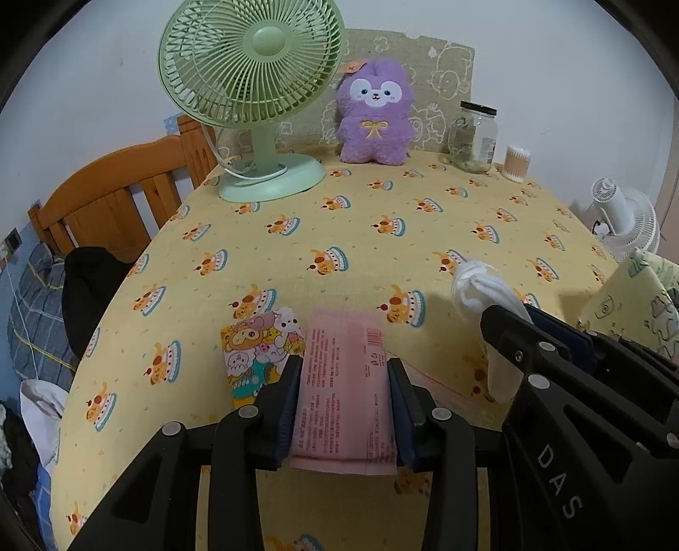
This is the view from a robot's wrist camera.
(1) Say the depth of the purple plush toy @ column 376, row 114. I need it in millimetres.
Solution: 356 millimetres
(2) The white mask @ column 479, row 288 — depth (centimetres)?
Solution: 11.9 centimetres
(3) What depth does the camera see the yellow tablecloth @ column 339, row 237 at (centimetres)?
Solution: 25.8 centimetres
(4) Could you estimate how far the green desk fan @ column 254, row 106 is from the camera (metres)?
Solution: 0.214 metres
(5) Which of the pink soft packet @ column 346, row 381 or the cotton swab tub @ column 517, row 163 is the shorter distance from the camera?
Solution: the pink soft packet
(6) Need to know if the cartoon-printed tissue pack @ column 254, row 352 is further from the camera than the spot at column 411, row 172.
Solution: no
